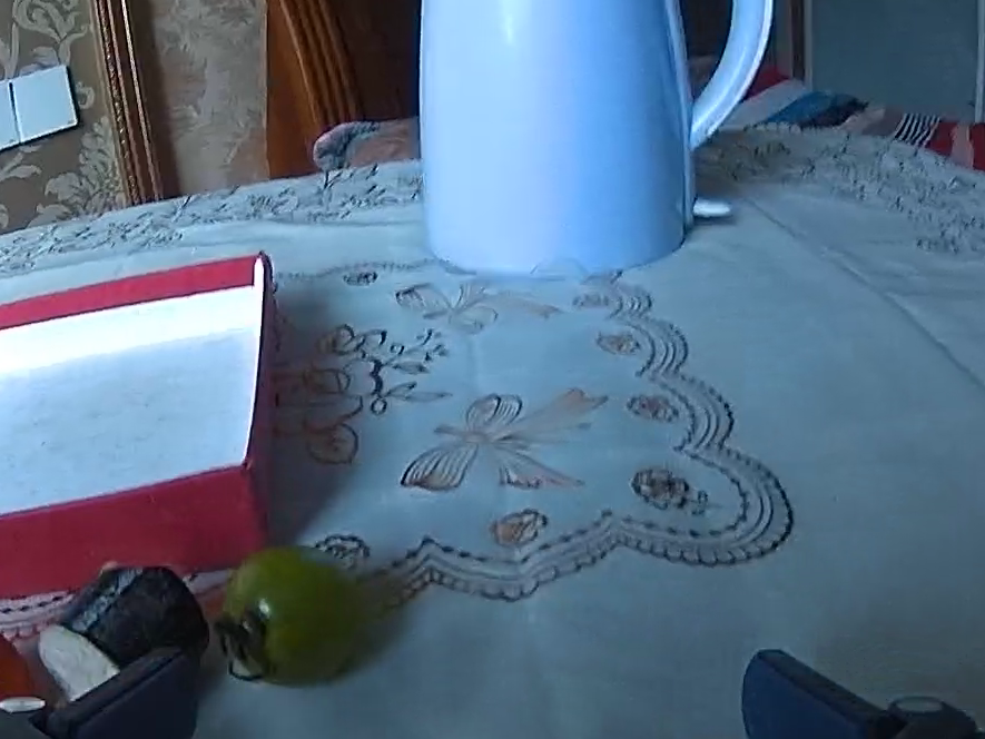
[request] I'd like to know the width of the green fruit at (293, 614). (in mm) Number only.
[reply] 33
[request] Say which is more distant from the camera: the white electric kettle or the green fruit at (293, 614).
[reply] white electric kettle
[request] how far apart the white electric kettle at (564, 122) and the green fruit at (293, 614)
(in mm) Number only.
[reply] 301
